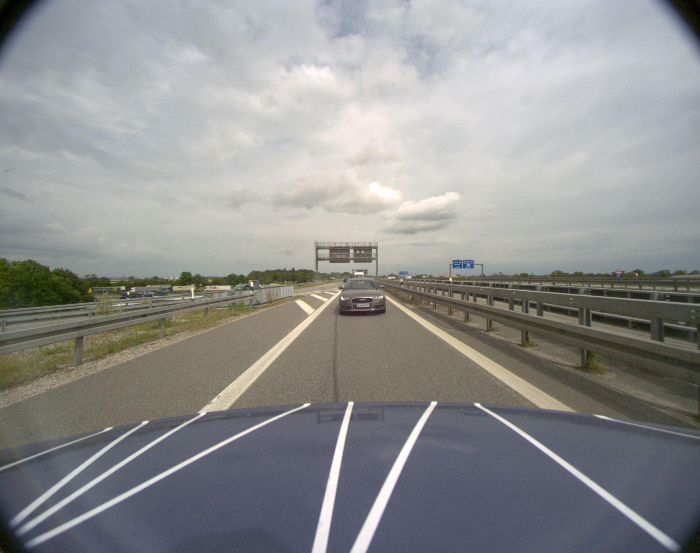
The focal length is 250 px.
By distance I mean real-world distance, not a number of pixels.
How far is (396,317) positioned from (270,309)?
7.06 m

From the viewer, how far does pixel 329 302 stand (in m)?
15.9

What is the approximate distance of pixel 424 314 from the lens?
10321mm

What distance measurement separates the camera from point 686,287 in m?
15.1

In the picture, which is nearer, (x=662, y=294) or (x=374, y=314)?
(x=374, y=314)

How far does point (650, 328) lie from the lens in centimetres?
270

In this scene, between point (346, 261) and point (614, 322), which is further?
point (346, 261)

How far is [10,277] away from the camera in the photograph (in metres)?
64.6

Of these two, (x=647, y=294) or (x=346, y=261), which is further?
(x=346, y=261)

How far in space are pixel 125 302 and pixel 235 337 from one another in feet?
57.2

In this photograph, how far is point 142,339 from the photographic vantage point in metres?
7.05

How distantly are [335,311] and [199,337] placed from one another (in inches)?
228

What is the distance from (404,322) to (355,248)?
5480 centimetres

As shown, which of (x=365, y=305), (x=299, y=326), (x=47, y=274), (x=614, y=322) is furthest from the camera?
(x=47, y=274)

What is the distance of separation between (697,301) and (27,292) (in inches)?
4571

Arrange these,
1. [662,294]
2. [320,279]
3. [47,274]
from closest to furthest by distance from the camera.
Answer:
[662,294]
[320,279]
[47,274]

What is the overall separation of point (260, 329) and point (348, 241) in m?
55.8

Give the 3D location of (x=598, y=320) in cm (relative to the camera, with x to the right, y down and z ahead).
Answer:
(333, 55, 331)

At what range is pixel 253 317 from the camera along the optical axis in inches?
414

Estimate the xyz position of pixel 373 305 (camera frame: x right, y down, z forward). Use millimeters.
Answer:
(1000, 1142, 10859)

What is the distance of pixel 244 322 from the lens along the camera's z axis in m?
9.21

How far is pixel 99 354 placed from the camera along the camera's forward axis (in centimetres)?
602

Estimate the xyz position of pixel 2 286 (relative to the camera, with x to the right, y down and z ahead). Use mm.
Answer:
(-90331, 1904, 63557)
